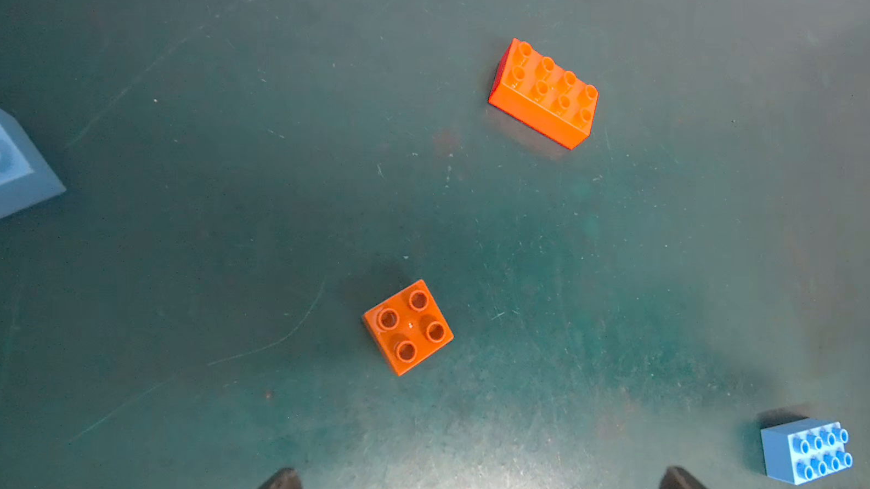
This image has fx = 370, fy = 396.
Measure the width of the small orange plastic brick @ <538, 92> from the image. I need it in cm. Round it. 4 cm
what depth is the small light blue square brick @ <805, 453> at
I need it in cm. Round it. 25 cm
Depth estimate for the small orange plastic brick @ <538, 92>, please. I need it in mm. 213 mm
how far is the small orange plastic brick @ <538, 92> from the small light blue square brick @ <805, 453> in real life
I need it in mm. 286 mm
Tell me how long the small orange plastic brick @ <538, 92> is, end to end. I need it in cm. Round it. 6 cm
